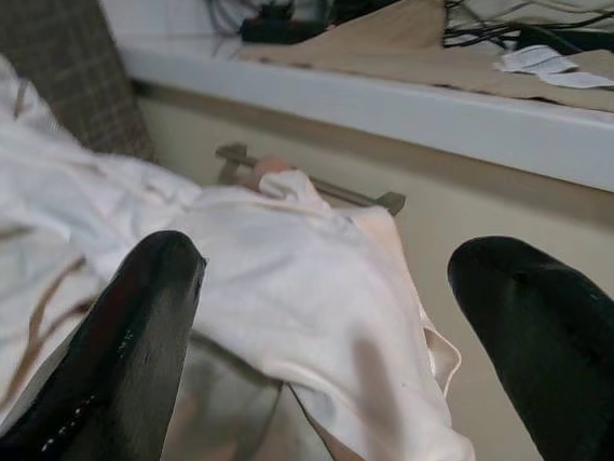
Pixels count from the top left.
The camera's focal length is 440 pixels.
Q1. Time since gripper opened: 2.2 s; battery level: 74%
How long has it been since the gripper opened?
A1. It has been 2.2 s since the gripper opened.

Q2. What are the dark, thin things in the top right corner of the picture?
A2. They look like a tangle of cables.

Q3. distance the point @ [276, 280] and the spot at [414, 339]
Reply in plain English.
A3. Approximately 3.4 in.

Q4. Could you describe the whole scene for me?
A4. A pale fabric is bunched up in front of a cream-coloured panel with a metal bar-shaped handle. Above it is a white-edged surface with a tan cloth and some cables on it. Two dark gripper fingers reach in from the bottom corners.

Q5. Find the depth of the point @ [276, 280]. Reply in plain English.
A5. I'd estimate 8.7 in.

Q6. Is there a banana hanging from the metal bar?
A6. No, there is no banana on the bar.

